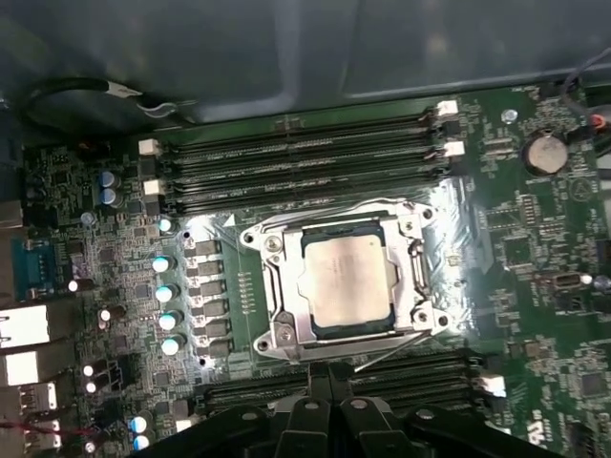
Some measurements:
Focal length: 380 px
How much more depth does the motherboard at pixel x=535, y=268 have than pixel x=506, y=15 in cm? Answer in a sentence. With pixel x=506, y=15 set to zero depth, the motherboard at pixel x=535, y=268 sits at 5.9 centimeters.
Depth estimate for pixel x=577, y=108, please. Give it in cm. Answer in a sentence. The camera is separated from pixel x=577, y=108 by 20.2 centimeters.
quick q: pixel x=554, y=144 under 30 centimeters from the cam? yes
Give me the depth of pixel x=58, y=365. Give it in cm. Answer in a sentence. The camera is separated from pixel x=58, y=365 by 18.0 centimeters.
